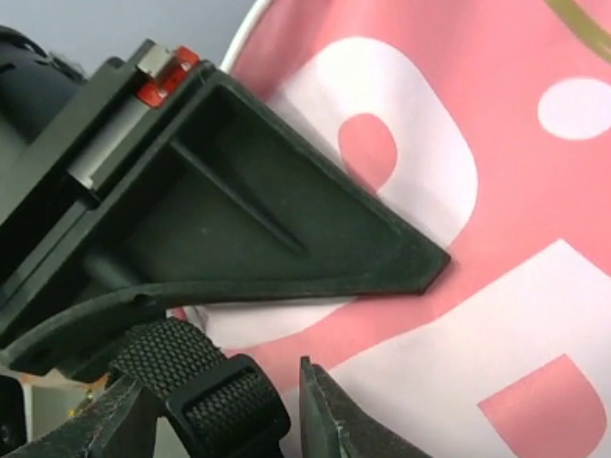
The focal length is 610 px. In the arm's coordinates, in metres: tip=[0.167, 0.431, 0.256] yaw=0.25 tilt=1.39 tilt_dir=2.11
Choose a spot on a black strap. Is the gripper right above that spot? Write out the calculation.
Black strap: pixel (226, 412)
Where the gripper would land: (228, 375)
Offset right in the image ≈ 0.002 m
Offset up in the image ≈ -0.009 m
Image right, in the arm's axes = (cos(yaw), sin(yaw)) = (cos(0.25), sin(0.25)) = (0.969, 0.247)
Image up, in the arm's axes = (-sin(yaw), cos(yaw)) = (-0.247, 0.969)
Move = offset right × image right + offset up × image up = 0.002 × (0.969, 0.247) + (-0.009) × (-0.247, 0.969) = (0.004, -0.008) m
Target = tip + move = (0.167, 0.431) + (0.004, -0.008) = (0.171, 0.423) m
Length of the move = √(0.004² + (-0.008)²) = 0.009 m
Lined up (within 0.02 m)? 0.009 < 0.02, so yes
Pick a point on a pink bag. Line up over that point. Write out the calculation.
Pink bag: pixel (527, 80)
Where the gripper would land: (228, 375)
Offset right in the image ≈ 0.055 m
Offset up in the image ≈ 0.079 m
Image right, in the arm's axes = (cos(yaw), sin(yaw)) = (cos(0.25), sin(0.25)) = (0.969, 0.247)
Image up, in the arm's axes = (-sin(yaw), cos(yaw)) = (-0.247, 0.969)
Move = offset right × image right + offset up × image up = 0.055 × (0.969, 0.247) + 0.079 × (-0.247, 0.969) = (0.034, 0.090) m
Target = tip + move = (0.167, 0.431) + (0.034, 0.090) = (0.201, 0.521) m
Length of the move = √(0.034² + 0.090²) = 0.096 m
Lined up before moving (within 0.02 m)? 0.096 ≥ 0.02, so no
